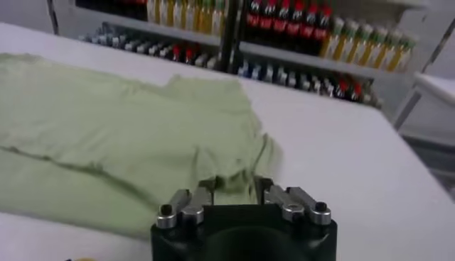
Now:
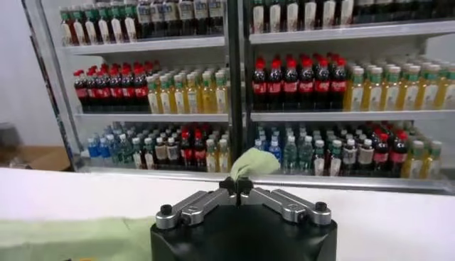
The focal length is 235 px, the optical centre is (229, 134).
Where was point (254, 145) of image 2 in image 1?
[237, 72]
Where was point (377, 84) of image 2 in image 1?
[351, 40]
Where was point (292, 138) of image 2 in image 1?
[270, 73]
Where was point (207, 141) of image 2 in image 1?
[196, 61]
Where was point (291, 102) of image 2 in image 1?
[277, 40]
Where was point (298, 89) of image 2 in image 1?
[286, 29]
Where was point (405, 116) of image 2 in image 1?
[364, 73]
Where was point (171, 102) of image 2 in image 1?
[169, 15]
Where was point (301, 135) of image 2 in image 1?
[278, 72]
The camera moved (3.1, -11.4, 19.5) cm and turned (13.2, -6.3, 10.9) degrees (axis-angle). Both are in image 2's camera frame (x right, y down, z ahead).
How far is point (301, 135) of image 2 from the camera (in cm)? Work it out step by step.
Match in image 1: (278, 72)
Lens distortion: small
Without the rotation = (278, 72) rotated by (-13.2, 6.3, -10.9) degrees = (296, 116)
Shift in y = 116 − 135 = -19 px
Pixels from centre = 116 − 134 = -18 px
Depth = (focal length × move down − pixels from centre × move ahead) ÷ shift = (235 × (-11.4) − (-18) × 19.5) ÷ (-19) = (-2679 − (-351)) ÷ (-19) = -2328 ÷ (-19) = 122.5 cm
